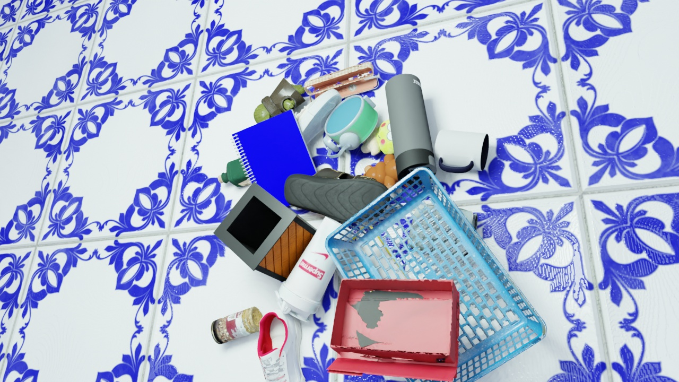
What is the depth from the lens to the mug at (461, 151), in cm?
102.4
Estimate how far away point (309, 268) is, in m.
0.991
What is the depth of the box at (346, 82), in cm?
122.9
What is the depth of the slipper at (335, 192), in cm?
110.8
